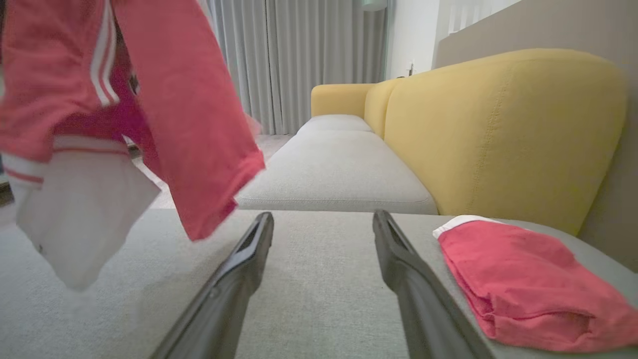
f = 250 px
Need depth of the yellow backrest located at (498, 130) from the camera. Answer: It's 48.9 cm away.
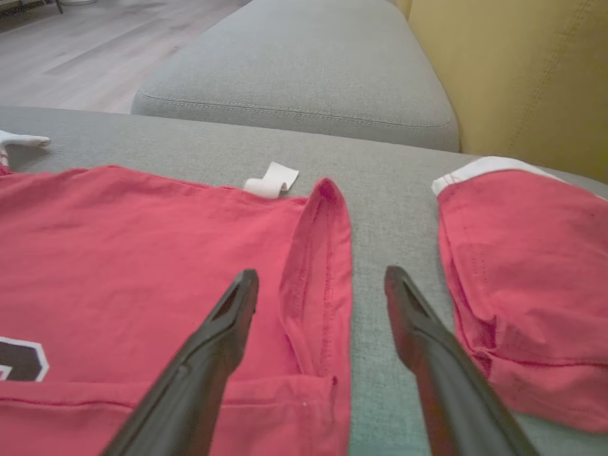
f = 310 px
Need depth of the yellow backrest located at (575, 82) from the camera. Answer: It's 36.7 cm away.
